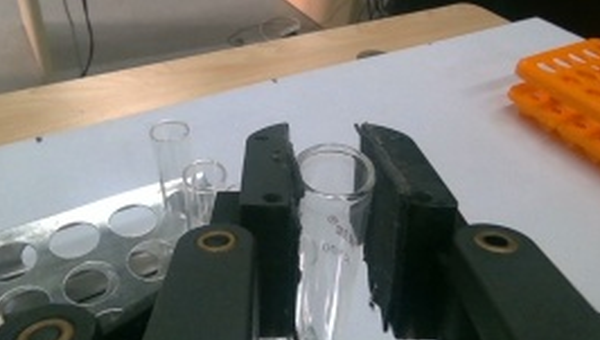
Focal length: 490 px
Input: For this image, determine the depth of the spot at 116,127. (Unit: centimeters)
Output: It's roughly 35.9 centimeters from the lens.
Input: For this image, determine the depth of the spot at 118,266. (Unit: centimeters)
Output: It's roughly 17.9 centimeters from the lens.
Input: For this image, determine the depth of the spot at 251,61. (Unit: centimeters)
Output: It's roughly 50.0 centimeters from the lens.
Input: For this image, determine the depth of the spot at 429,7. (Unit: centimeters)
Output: It's roughly 149.6 centimeters from the lens.
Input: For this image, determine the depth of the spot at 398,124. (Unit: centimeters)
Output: It's roughly 40.8 centimeters from the lens.
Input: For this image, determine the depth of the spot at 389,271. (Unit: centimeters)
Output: It's roughly 8.6 centimeters from the lens.
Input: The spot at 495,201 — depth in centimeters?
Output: About 35.0 centimeters from the camera.
